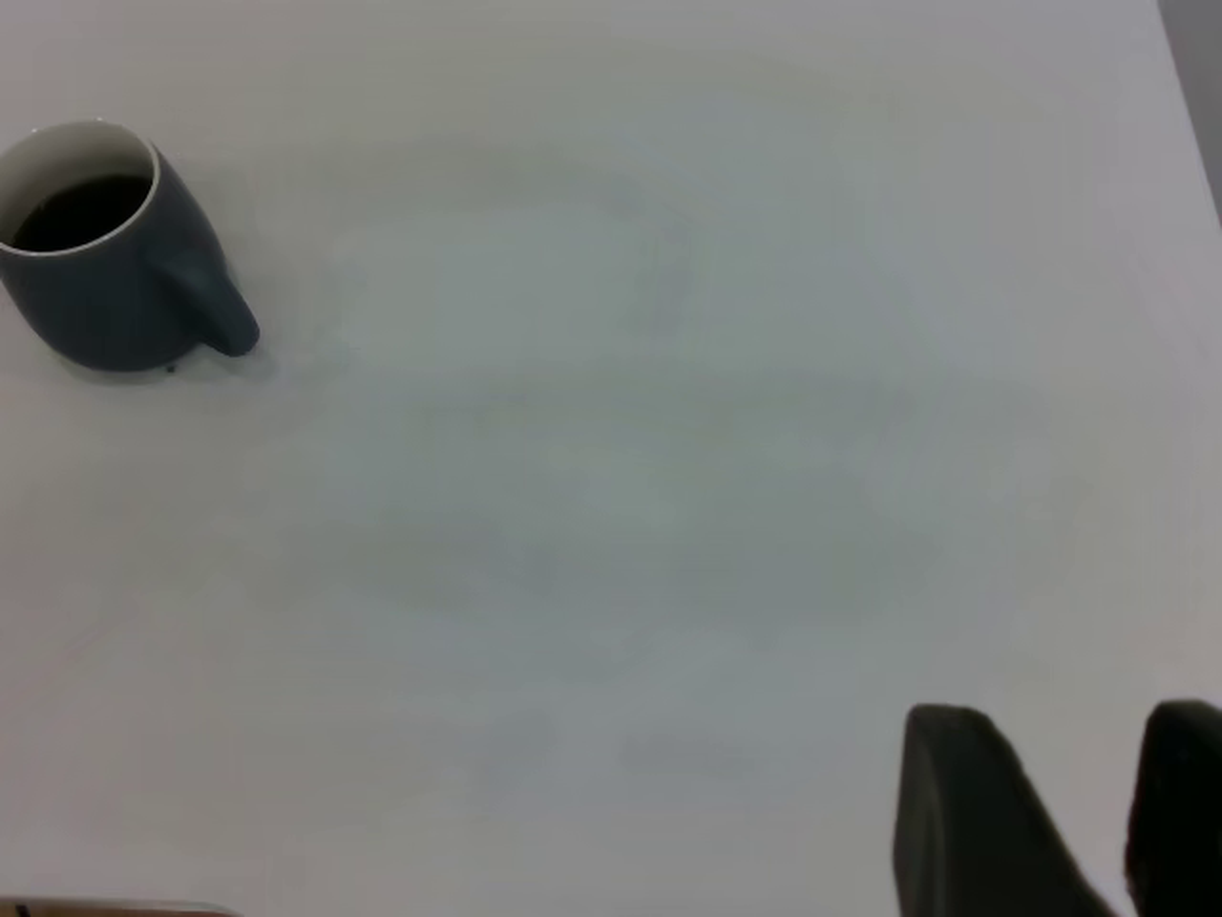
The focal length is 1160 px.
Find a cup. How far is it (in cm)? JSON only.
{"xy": [105, 287], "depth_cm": 49.8}
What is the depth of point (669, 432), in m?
0.529
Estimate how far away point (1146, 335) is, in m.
0.556
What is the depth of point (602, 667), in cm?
47.5
